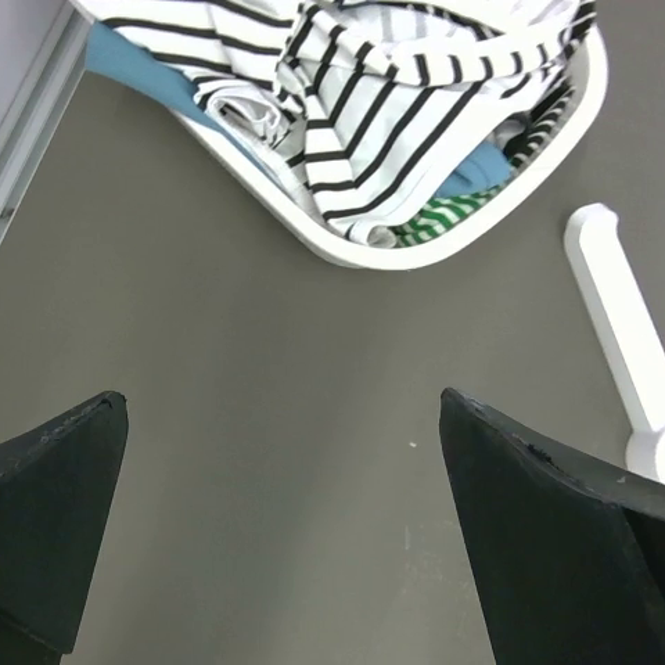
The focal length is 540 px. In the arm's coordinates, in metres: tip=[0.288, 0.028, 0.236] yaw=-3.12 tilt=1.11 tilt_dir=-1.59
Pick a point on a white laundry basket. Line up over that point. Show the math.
White laundry basket: pixel (589, 63)
Spot straight below the gripper: (256, 438)
Offset right in the image: about 0.202 m
Offset up in the image: about 0.225 m
Image right, in the arm's axes = (cos(yaw), sin(yaw)) = (cos(-3.12), sin(-3.12)) = (-1.000, -0.022)
Image up, in the arm's axes = (-sin(yaw), cos(yaw)) = (0.022, -1.000)
Move = offset right * image right + offset up * image up = 0.202 * (-1.000, -0.022) + 0.225 * (0.022, -1.000) = (-0.197, -0.229) m
Target = tip + move = (0.288, 0.028) + (-0.197, -0.229) = (0.091, -0.201) m
Distance to move = sqrt((-0.197)^2 + (-0.229)^2) = 0.302 m
Lined up before moving (within 0.02 m)? 0.302 >= 0.02, so no
